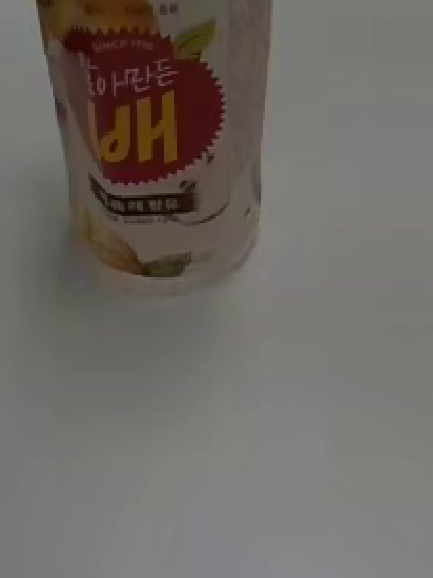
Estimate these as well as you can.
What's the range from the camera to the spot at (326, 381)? around 26.7 cm
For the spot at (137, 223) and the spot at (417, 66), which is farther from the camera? the spot at (417, 66)
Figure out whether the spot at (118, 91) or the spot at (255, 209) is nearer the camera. the spot at (118, 91)
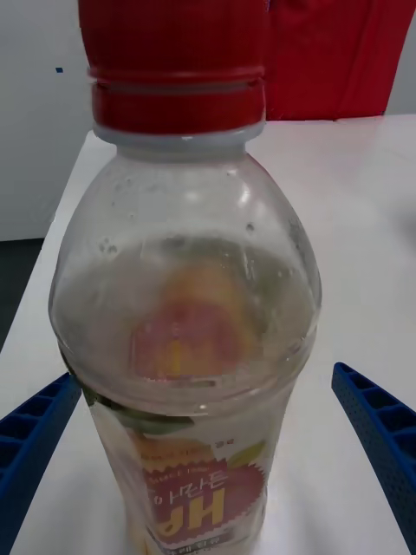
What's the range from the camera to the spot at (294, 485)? around 17.7 cm
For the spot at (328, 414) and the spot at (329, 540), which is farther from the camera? the spot at (328, 414)
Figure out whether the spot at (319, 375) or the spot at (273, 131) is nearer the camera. the spot at (319, 375)
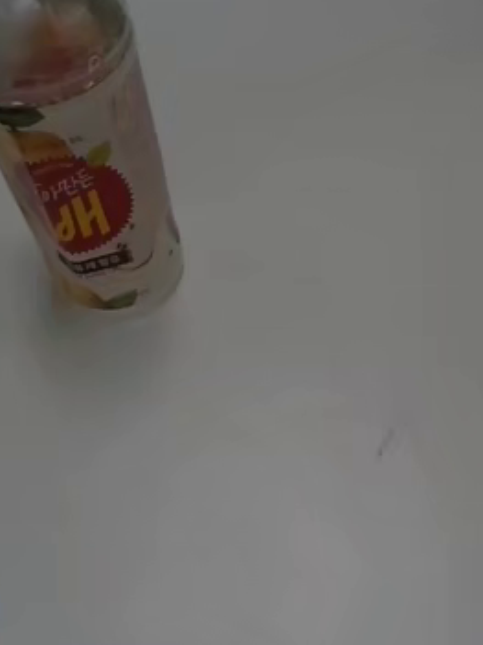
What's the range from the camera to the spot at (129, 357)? around 34.6 cm
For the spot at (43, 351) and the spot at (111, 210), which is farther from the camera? the spot at (43, 351)
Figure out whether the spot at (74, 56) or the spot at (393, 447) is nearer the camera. the spot at (74, 56)
